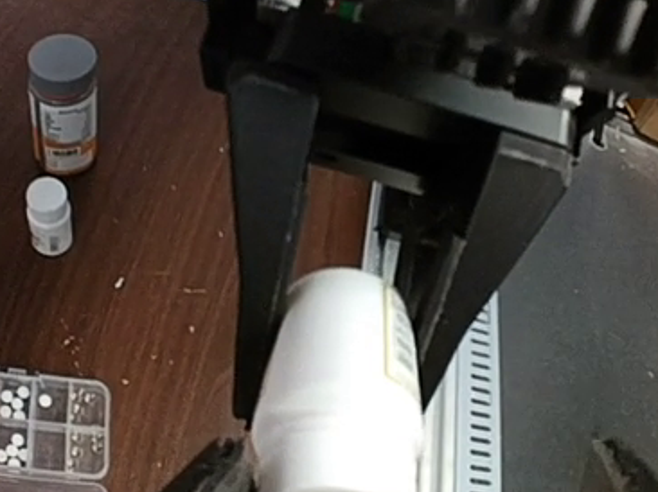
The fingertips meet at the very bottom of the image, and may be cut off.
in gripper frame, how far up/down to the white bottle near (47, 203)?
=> 3.4 in down
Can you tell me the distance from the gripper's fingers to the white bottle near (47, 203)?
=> 14.3 in
